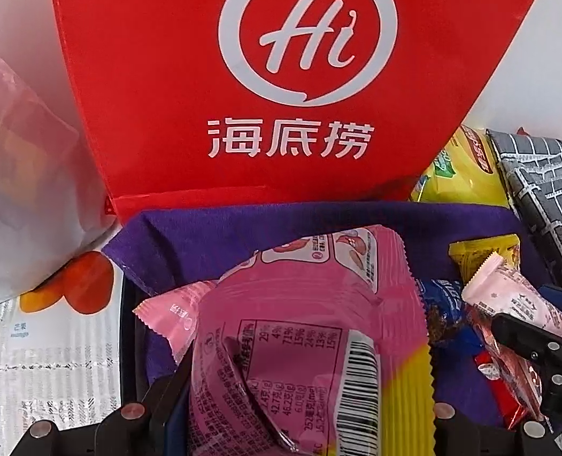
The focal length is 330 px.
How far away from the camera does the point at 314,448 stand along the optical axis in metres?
0.06

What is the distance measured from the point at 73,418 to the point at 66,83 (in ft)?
0.77

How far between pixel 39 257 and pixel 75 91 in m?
0.12

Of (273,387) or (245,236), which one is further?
(245,236)

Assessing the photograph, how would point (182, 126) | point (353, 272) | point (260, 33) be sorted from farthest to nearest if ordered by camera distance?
point (182, 126) > point (260, 33) > point (353, 272)

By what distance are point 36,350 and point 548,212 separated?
1.420 feet

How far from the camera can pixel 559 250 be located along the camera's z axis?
8.71 inches

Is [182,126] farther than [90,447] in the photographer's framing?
Yes

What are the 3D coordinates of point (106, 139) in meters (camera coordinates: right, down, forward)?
(-0.092, -0.049, 0.153)

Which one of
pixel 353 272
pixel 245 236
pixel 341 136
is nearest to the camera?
pixel 353 272

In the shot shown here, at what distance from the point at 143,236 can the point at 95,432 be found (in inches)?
5.68

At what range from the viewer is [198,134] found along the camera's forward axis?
16.8 cm

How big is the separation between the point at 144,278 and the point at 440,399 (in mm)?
205

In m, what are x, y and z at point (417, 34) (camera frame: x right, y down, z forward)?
(0.066, -0.098, 0.132)

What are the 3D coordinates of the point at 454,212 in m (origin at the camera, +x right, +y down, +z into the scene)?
(0.147, -0.016, 0.252)

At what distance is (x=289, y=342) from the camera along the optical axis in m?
0.07

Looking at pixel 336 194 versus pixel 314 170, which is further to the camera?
pixel 336 194

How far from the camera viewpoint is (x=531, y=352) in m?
0.13

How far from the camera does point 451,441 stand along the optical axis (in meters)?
0.06

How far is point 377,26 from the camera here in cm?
12.9

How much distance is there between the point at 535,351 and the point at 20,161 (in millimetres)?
299

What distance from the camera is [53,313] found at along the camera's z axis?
0.601 feet

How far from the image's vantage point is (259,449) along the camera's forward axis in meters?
0.07
